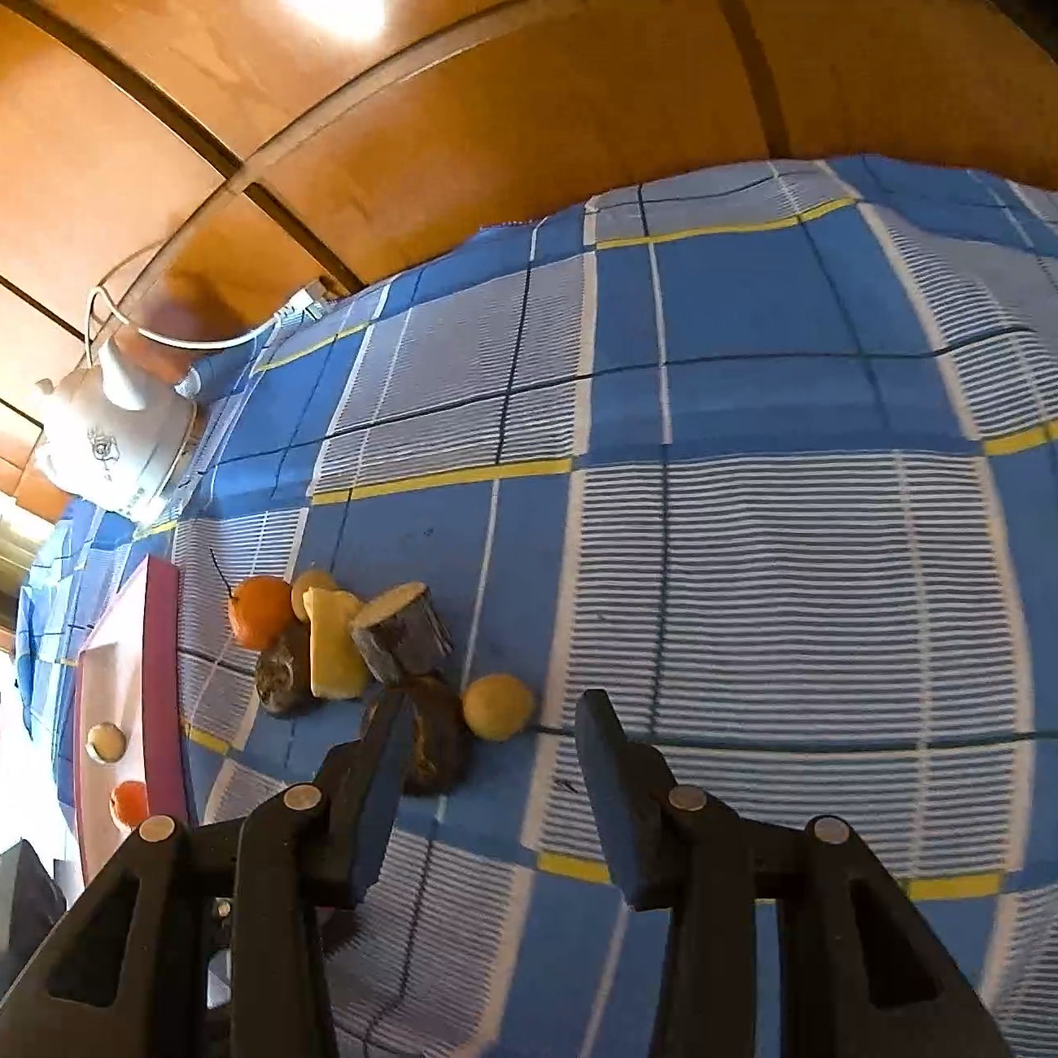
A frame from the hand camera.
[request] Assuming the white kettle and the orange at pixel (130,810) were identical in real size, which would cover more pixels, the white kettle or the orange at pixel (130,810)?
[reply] the orange
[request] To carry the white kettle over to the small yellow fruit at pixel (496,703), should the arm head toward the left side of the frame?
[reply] no
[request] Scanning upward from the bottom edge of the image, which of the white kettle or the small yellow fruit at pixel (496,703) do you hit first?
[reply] the small yellow fruit
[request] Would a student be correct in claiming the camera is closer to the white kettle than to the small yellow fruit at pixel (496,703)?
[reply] no
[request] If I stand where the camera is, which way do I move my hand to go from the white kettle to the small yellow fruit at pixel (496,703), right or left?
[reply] right
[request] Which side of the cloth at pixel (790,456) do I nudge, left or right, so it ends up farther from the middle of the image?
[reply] left
